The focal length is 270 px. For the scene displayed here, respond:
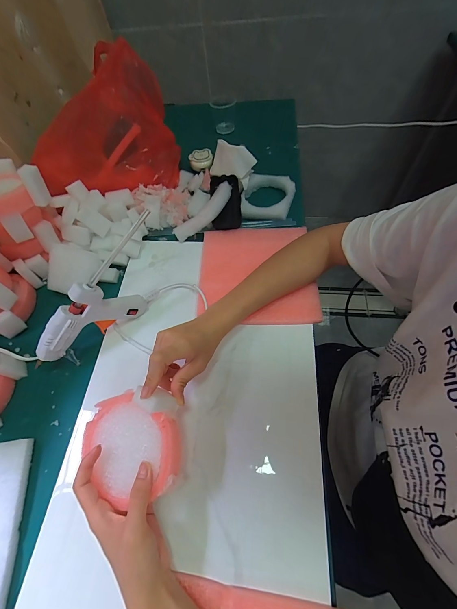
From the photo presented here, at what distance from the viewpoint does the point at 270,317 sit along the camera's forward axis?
37.9 centimetres

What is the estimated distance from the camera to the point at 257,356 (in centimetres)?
36.7

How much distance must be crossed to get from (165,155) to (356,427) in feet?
1.874

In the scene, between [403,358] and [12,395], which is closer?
[403,358]

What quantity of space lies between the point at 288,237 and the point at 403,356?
9.40 inches

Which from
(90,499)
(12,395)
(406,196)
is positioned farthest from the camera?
(406,196)

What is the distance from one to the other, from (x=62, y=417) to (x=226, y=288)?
0.279m

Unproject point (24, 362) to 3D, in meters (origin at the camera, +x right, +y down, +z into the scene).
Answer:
(-0.288, 0.082, 0.383)

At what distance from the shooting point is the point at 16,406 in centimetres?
36.4

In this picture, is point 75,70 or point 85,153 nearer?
point 85,153

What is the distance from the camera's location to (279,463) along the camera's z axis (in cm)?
30.6

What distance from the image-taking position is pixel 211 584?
257 mm

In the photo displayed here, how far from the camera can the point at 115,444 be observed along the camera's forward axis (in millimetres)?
271

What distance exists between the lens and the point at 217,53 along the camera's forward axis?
866 mm

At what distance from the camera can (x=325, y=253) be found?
36.0 cm

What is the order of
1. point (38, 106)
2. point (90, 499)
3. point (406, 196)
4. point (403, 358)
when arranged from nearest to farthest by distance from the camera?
point (90, 499) → point (403, 358) → point (38, 106) → point (406, 196)

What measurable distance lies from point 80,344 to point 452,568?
469 millimetres

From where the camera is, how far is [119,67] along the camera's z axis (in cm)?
36.9

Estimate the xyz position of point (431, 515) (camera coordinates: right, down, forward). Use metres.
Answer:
(0.179, 0.186, 0.238)

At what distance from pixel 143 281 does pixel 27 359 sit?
7.62 inches

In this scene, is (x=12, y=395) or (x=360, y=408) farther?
(x=360, y=408)

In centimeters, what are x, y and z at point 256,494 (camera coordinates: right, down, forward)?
(3.0, 20.5, 29.2)
